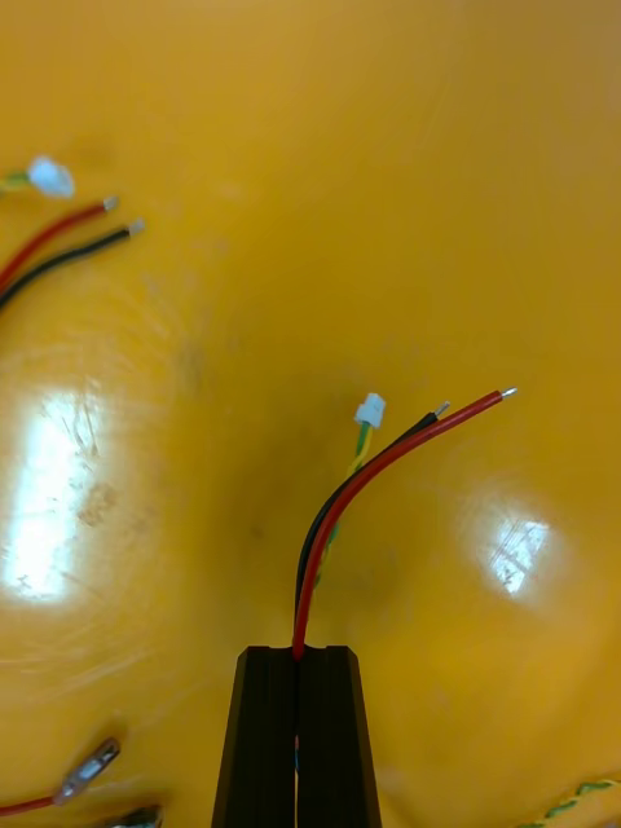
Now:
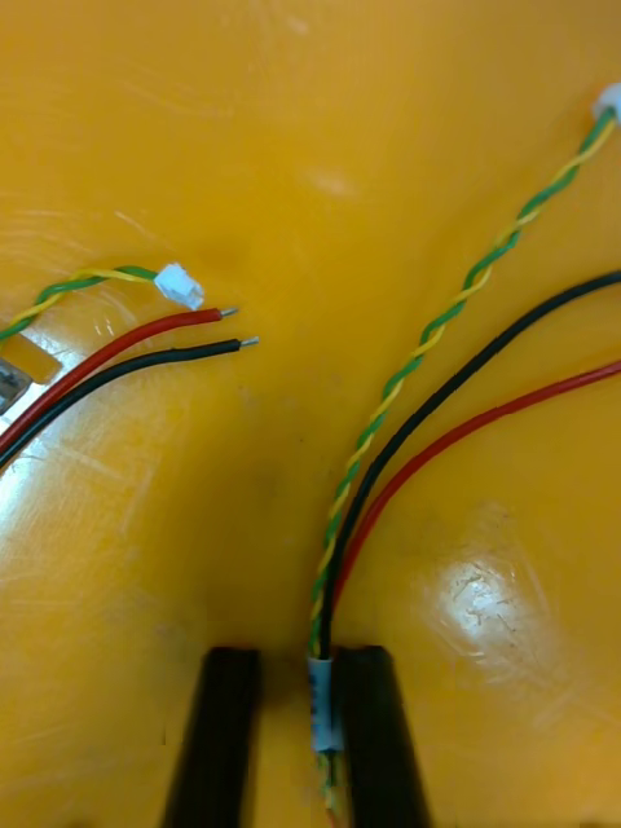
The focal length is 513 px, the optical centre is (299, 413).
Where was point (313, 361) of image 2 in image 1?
[202, 235]
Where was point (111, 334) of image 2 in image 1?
[14, 248]
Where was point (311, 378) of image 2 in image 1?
[204, 252]
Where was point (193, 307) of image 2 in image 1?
[68, 195]
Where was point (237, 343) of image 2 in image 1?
[126, 231]
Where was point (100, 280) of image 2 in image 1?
out of view
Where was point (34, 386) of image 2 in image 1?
out of view
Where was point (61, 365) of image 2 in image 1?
out of view
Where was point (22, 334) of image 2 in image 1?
out of view
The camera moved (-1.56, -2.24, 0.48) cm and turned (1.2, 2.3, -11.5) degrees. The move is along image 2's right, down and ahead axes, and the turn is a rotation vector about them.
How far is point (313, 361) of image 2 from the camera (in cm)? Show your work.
Match in image 1: (202, 235)
Lens distortion: small
Without the rotation = (202, 235) rotated by (-1.2, -2.3, 11.5) degrees = (218, 228)
Shift in y = 228 - 361 = -133 px
Pixels from centre = 228 - 413 = -185 px
Depth = (focal length * move down - pixels from centre * move ahead) / shift = (513 * (-2.24) - (-185) * 0.48) / (-133) = (-1149.12 - (-88.8)) / (-133) = -1060.32 / (-133) = 8.0 cm
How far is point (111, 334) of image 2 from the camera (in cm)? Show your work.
Match in image 1: (14, 248)
Lens distortion: small
Without the rotation = (14, 248) rotated by (-1.2, -2.3, 11.5) degrees = (27, 200)
Shift in y = 200 - 334 = -134 px
Pixels from centre = 200 - 413 = -213 px
Depth = (focal length * move down - pixels from centre * move ahead) / shift = (513 * (-2.24) - (-213) * 0.48) / (-134) = (-1149.12 - (-102.24)) / (-134) = -1046.88 / (-134) = 7.8 cm
